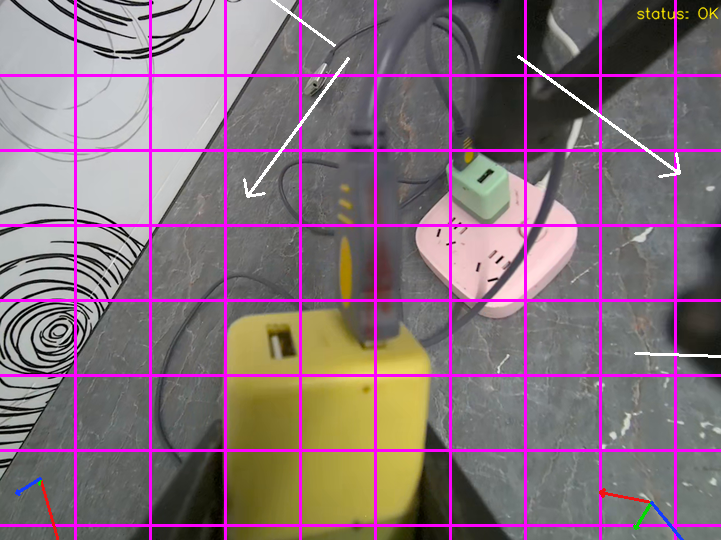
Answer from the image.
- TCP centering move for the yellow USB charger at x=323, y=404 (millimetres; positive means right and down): (0, -29)
